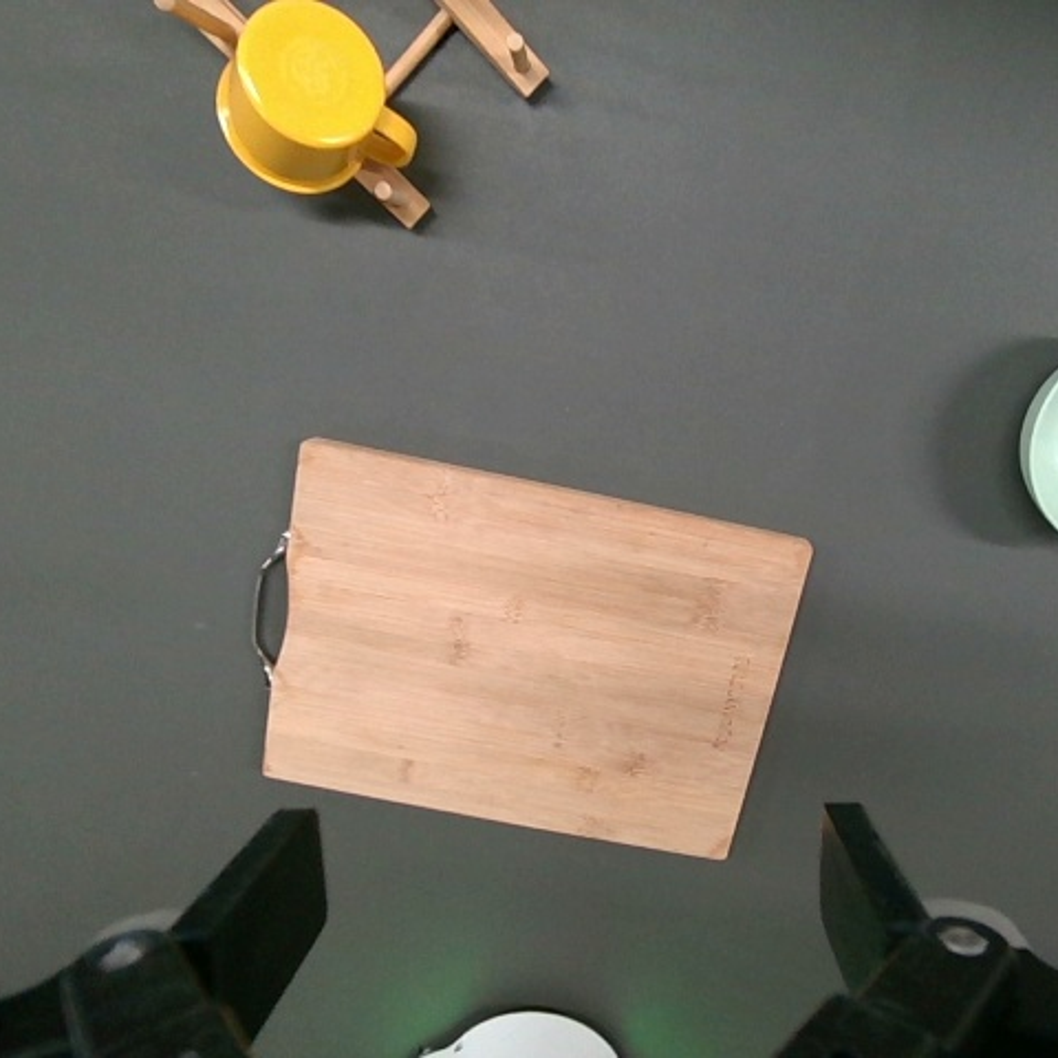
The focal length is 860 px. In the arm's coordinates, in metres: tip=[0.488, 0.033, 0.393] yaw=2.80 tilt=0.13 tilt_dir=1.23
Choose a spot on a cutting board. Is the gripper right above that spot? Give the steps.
Cutting board: at (536, 644)
Spot straight below the gripper: (611, 500)
Offset right in the image ≈ -0.051 m
Offset up in the image ≈ -0.095 m
Image right, in the arm's axes = (cos(yaw), sin(yaw)) = (cos(2.80), sin(2.80)) = (-0.942, 0.335)
Image up, in the arm's axes = (-sin(yaw), cos(yaw)) = (-0.335, -0.942)
Move = offset right · image right + offset up · image up = -0.051 · (-0.942, 0.335) + (-0.095) · (-0.335, -0.942) = (0.080, 0.072) m
New position = tip + move = (0.488, 0.033) + (0.080, 0.072) = (0.568, 0.105) m
Distance to move = √(0.080² + 0.072²) = 0.108 m
Lined up (within 0.02 m)? 0.108 ≥ 0.02, so no
